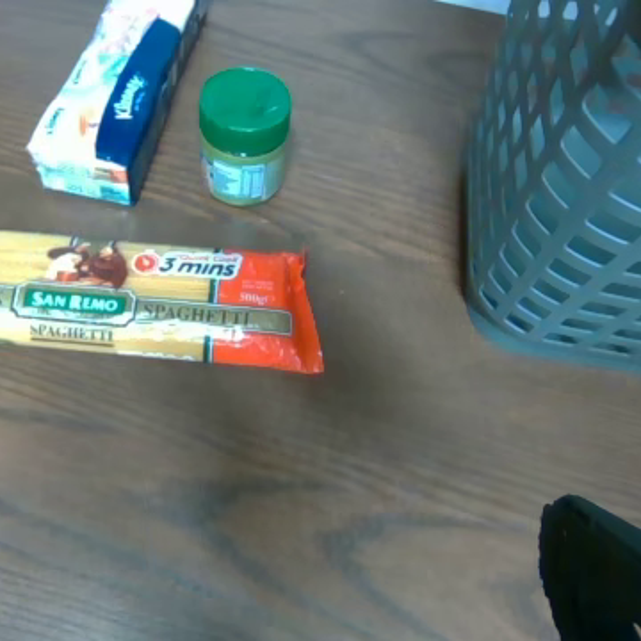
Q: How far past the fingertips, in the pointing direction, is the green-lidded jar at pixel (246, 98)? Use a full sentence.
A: In the pointing direction, the distance still to close between the jaws and the green-lidded jar at pixel (246, 98) is 35.8 centimeters.
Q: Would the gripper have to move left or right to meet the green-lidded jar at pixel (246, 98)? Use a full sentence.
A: From the hand's current position, the green-lidded jar at pixel (246, 98) is to the left.
